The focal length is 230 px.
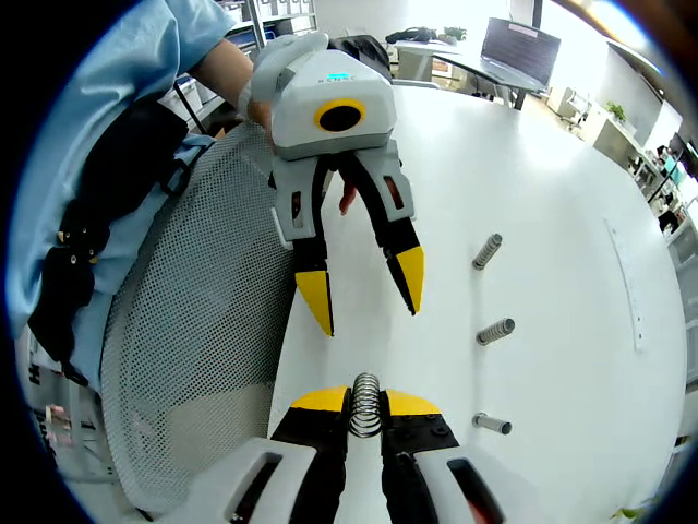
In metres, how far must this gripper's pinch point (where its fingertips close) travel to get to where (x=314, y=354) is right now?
0.112

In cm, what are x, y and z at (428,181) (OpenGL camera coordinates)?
(10.2, 14.1, -31.4)

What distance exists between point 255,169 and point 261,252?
0.105m

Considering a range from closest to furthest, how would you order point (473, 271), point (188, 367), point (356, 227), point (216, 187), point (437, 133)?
point (188, 367), point (216, 187), point (473, 271), point (356, 227), point (437, 133)

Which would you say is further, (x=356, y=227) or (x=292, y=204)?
(x=356, y=227)

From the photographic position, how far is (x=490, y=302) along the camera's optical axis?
9.08 inches

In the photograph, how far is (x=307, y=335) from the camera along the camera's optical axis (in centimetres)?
23.2

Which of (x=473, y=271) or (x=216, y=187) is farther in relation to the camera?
(x=473, y=271)

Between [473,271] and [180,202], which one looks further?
[473,271]

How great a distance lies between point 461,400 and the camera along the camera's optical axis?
0.627 ft

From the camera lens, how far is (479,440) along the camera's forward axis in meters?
0.169

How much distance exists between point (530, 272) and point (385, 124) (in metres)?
0.256

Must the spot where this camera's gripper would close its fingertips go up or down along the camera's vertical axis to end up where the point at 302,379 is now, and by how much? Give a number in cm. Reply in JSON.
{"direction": "down", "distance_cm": 4.2}

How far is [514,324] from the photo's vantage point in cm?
16.3

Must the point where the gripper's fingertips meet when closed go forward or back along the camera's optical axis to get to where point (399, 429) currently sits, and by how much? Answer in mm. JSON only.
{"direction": "back", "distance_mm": 56}

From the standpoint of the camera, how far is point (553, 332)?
20.5cm

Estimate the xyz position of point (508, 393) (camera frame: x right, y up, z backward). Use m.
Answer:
(0.159, -0.124, -0.186)

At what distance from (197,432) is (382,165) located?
11.04 inches

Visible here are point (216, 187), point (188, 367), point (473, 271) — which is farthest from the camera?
point (473, 271)

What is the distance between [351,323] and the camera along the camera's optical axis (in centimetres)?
23.5

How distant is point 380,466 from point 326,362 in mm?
123

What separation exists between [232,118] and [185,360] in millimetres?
1907

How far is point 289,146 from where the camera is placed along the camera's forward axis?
0.394 feet

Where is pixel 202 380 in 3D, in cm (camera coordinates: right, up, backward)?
(-15.6, -10.3, -17.4)

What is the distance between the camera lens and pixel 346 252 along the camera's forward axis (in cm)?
27.1

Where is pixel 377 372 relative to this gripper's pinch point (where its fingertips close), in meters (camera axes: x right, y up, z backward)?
(0.014, -0.032, -0.086)

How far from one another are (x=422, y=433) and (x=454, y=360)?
0.164 meters
